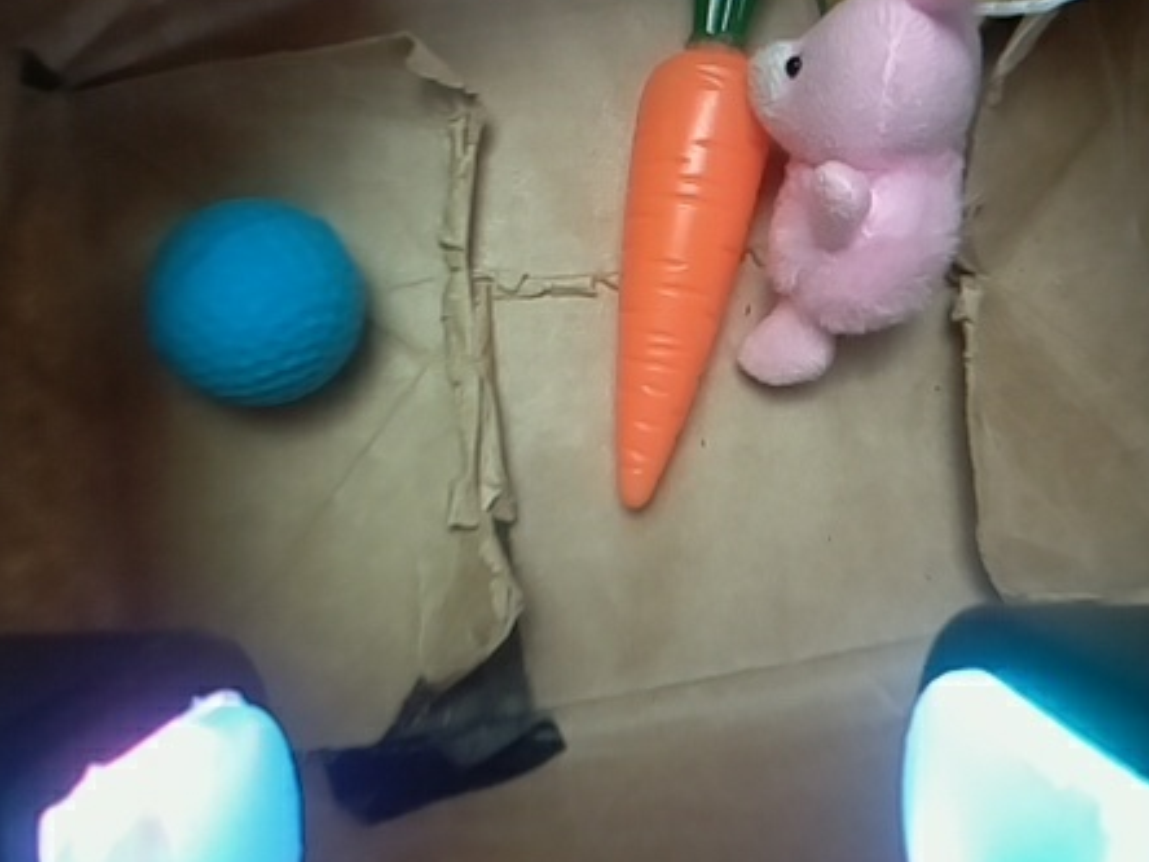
1. Planning a pinch grasp on the blue ball: how wide is it?
[1] 2.4 centimetres
[2] 4.1 centimetres
2
2. Guess how far the toy carrot is from the lens.
[1] 29.2 centimetres
[2] 17.4 centimetres
2
3. Out of the brown paper bag and the blue ball, which one is the farther away?
[1] the brown paper bag
[2] the blue ball
1
